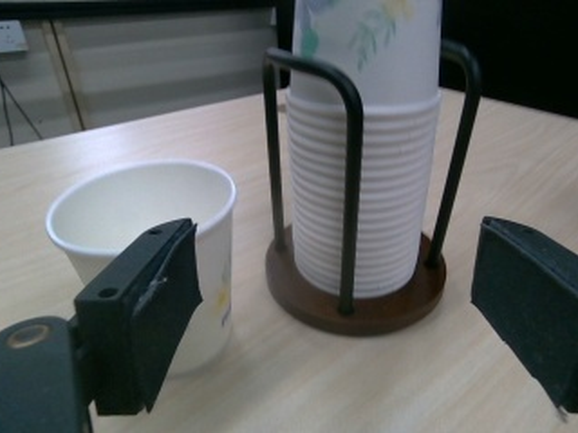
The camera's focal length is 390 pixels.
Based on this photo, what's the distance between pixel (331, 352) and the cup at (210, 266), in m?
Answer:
0.079 m
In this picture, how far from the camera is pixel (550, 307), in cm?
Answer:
7.2 cm
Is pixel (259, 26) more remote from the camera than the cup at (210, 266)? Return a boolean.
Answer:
True
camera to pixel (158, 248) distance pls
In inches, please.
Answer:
3.3 in
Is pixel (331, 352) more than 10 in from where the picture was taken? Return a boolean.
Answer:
False
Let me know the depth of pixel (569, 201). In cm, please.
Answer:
31.2 cm
